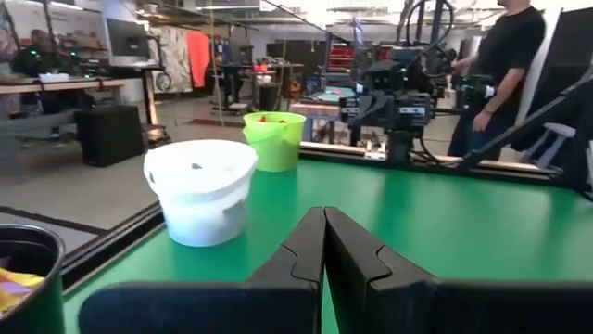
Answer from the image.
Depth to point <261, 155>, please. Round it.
27 in.

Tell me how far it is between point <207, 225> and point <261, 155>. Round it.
12 in.

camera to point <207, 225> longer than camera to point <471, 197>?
No.

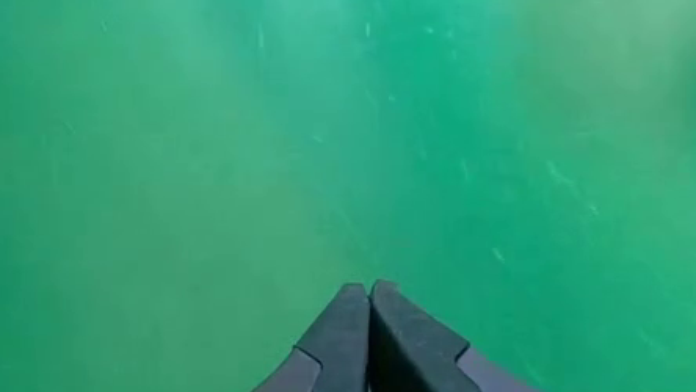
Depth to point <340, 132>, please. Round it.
11 in.

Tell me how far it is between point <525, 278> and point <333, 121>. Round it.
5 in.

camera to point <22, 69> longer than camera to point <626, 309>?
Yes.

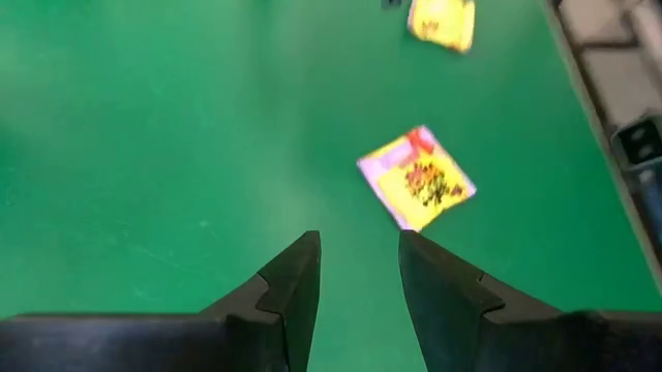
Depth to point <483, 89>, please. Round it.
14 in.

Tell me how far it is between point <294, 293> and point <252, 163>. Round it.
9 in.

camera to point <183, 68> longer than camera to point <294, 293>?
Yes.

